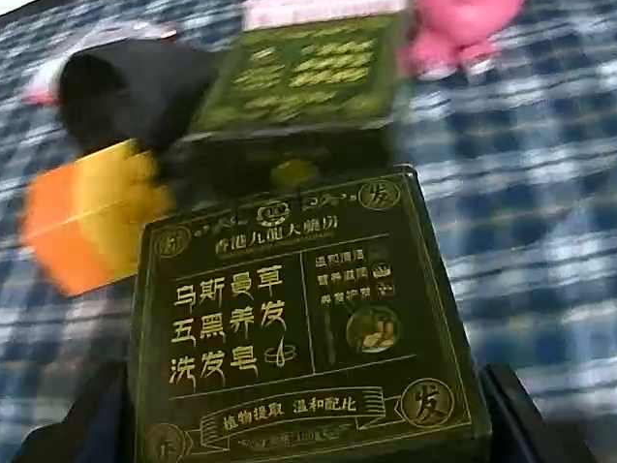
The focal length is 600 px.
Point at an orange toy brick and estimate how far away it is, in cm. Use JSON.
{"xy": [87, 209], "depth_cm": 17.4}
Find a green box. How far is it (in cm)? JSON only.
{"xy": [302, 376], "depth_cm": 10.0}
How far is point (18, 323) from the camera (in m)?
0.19
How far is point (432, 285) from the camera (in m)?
0.11
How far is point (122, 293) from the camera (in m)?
0.19
